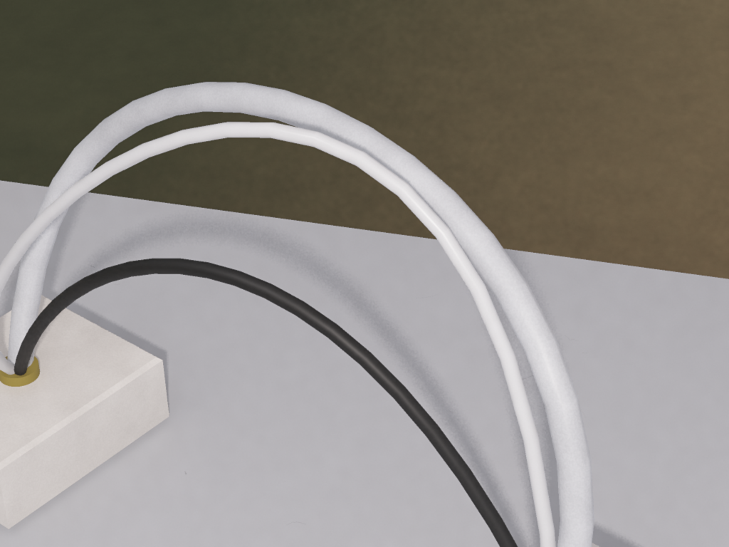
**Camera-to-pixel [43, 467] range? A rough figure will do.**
3 feet.

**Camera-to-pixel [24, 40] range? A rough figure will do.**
10 feet.

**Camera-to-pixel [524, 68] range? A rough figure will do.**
9 feet.

